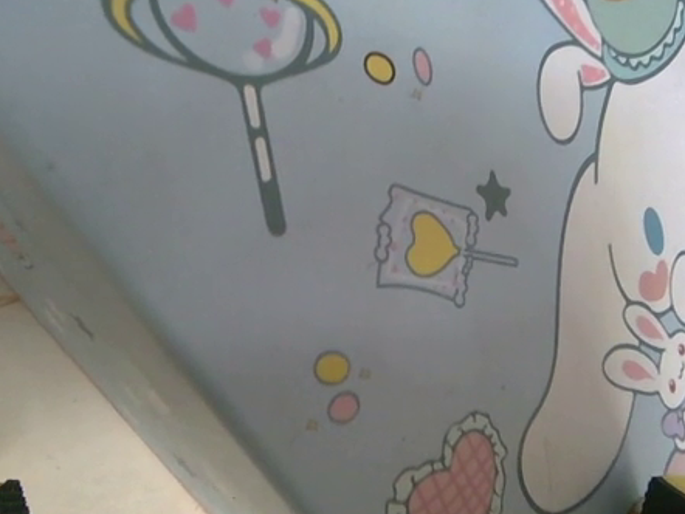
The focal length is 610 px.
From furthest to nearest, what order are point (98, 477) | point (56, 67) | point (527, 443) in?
point (98, 477) > point (527, 443) > point (56, 67)

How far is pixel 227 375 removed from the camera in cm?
5.9

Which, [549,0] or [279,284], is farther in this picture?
[549,0]

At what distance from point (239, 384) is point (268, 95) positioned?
29 millimetres

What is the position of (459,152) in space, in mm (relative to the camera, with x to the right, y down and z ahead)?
(14, -13, 76)

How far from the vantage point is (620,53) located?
0.10 m

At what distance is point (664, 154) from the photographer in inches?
3.96

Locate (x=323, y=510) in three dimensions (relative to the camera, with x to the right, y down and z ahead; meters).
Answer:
(-0.002, 0.027, 0.064)

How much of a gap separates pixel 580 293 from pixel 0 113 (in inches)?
2.96

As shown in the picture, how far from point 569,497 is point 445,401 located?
0.03 m

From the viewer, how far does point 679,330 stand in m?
0.10

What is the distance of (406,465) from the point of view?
0.07 meters

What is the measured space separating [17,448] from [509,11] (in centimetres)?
10.8

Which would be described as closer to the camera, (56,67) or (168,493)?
(56,67)

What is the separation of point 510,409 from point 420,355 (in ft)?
0.06

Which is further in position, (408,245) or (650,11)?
(650,11)

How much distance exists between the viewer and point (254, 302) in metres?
0.06

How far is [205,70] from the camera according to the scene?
0.195 ft

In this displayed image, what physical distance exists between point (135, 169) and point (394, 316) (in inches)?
1.27

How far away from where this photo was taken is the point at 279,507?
0.07 m

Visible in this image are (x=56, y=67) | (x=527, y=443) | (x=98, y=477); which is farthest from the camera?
(x=98, y=477)

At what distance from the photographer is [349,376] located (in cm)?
6.6

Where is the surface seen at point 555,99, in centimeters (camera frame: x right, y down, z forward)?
(2.9, -2.2, 8.6)
